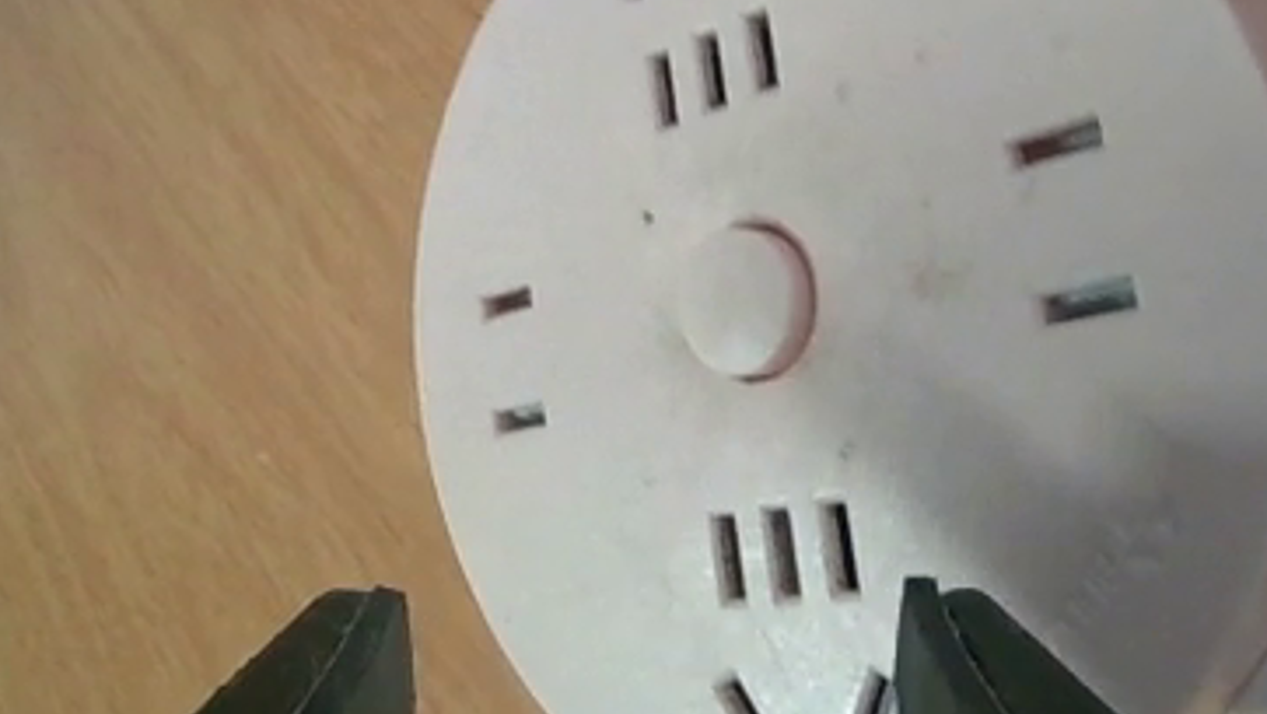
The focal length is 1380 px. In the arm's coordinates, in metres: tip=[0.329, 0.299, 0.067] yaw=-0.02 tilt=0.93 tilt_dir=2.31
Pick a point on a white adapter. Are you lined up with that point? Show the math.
White adapter: at (922, 197)
Spot straight below the gripper: (872, 616)
Offset right in the image ≈ 0.006 m
Offset up in the image ≈ 0.034 m
Image right, in the arm's axes = (cos(yaw), sin(yaw)) = (cos(-0.02), sin(-0.02)) = (1.000, -0.020)
Image up, in the arm's axes = (-sin(yaw), cos(yaw)) = (0.020, 1.000)
Move = offset right × image right + offset up × image up = 0.006 × (1.000, -0.020) + 0.034 × (0.020, 1.000) = (0.007, 0.034) m
Target = tip + move = (0.329, 0.299) + (0.007, 0.034) = (0.336, 0.333) m
Length of the move = √(0.007² + 0.034²) = 0.035 m
Lined up (within 0.02 m)? 0.035 ≥ 0.02, so no
